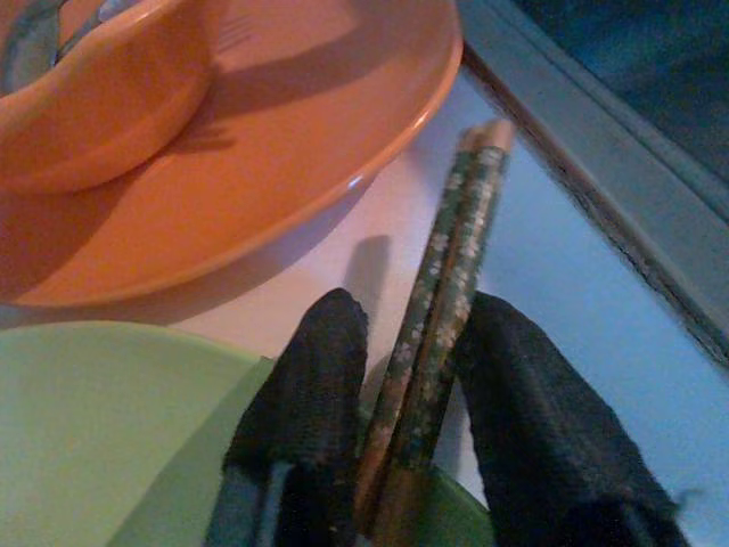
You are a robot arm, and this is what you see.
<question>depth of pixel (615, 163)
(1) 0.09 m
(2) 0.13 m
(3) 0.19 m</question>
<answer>2</answer>
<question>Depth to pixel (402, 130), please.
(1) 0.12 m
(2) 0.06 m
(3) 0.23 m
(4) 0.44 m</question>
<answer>1</answer>
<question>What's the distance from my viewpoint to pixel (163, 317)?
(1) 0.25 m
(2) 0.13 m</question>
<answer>2</answer>
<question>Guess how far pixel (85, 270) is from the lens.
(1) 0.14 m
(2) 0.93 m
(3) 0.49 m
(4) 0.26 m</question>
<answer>1</answer>
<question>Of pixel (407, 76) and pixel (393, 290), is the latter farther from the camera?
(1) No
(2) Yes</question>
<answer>1</answer>
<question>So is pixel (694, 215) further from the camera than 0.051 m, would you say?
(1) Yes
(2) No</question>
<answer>1</answer>
